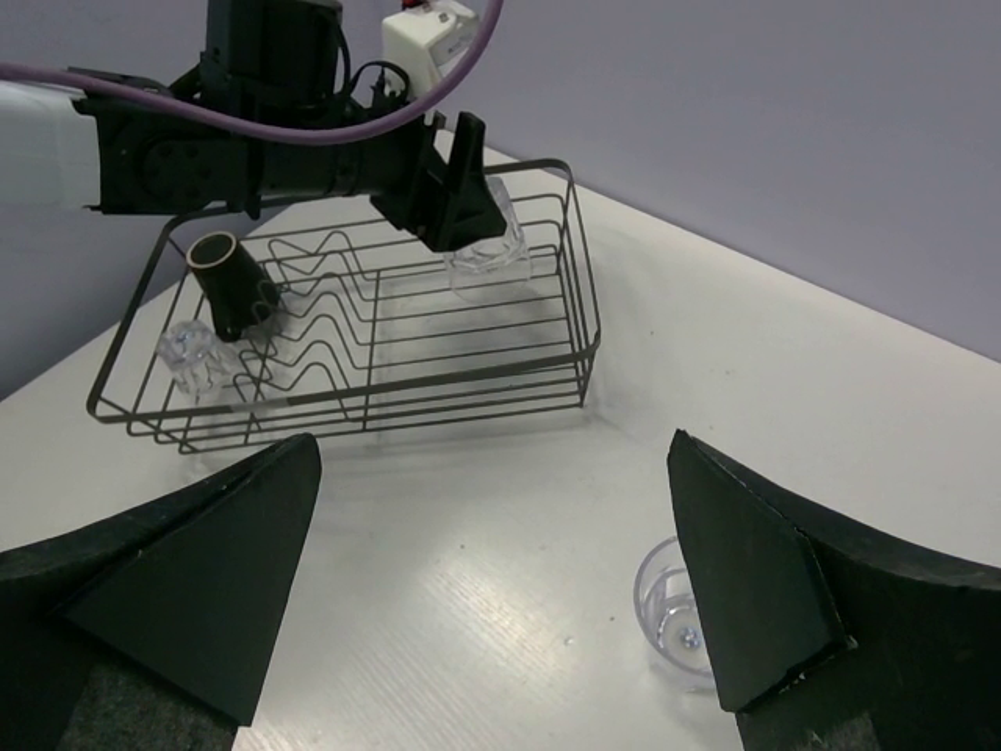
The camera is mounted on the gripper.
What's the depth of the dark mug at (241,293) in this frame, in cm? 60.1 cm
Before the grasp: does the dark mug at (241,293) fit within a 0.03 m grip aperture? no
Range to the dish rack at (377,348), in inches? 24.5 in
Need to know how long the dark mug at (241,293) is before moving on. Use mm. 98 mm
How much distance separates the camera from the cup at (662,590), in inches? 17.5 in
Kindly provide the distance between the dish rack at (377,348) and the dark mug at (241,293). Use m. 0.142 m
